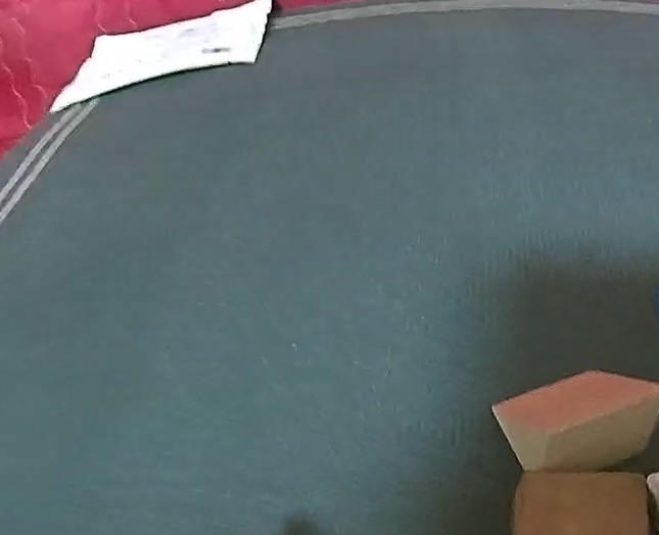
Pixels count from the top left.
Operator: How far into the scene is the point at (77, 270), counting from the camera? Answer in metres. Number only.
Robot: 0.243
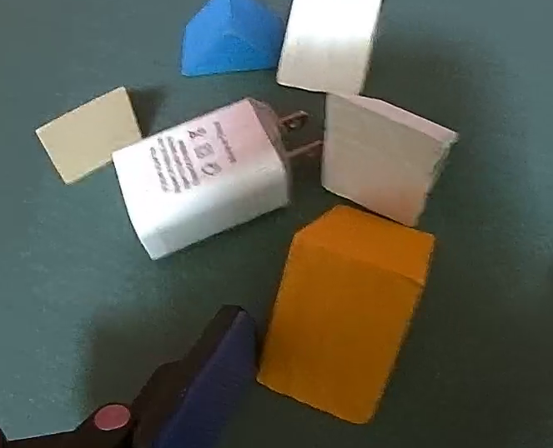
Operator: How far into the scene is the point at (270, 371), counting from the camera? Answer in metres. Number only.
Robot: 0.122
